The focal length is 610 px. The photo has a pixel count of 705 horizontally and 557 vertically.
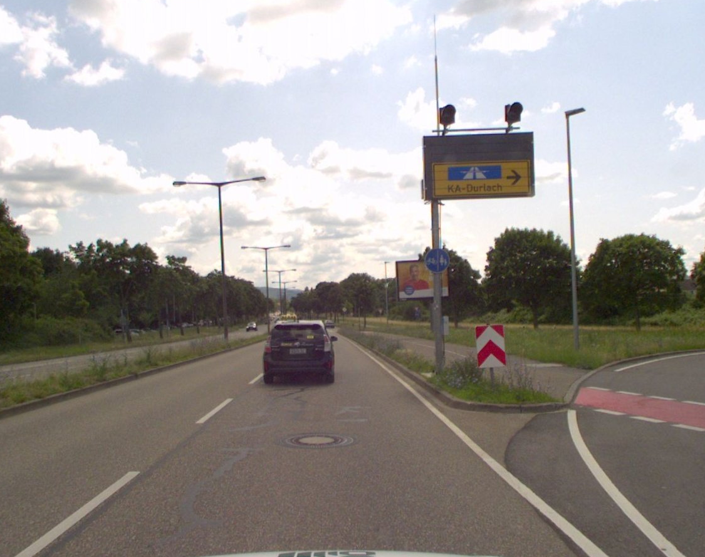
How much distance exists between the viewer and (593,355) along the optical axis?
1992 centimetres

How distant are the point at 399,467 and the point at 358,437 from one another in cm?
161

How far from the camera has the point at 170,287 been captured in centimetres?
6953

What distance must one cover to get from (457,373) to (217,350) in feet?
66.2

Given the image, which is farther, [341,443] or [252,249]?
[252,249]

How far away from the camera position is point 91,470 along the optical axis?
20.1 ft

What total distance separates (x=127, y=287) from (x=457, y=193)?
5096cm

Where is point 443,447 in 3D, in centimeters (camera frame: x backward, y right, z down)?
(-737, 109, 204)

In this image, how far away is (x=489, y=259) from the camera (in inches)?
2936

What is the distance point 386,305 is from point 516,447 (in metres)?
68.3

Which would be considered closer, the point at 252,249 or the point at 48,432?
the point at 48,432

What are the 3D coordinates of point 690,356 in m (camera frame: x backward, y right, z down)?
(-23.92, 12.86, 3.02)

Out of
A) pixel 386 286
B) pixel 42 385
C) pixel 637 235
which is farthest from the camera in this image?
pixel 386 286

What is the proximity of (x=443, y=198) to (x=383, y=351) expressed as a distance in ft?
38.7

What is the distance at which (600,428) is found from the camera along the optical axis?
8.69 m

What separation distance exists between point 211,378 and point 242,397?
4.97 m

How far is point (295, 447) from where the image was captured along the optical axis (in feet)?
24.0

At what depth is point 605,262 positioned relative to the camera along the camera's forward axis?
6490cm

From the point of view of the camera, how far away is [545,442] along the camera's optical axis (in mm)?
7666

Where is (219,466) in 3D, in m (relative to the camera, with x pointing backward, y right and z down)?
(-6.35, -1.44, 2.00)

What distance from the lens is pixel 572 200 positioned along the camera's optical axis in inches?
876

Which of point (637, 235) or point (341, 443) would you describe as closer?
point (341, 443)

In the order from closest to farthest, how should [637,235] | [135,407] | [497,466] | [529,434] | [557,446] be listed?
1. [497,466]
2. [557,446]
3. [529,434]
4. [135,407]
5. [637,235]
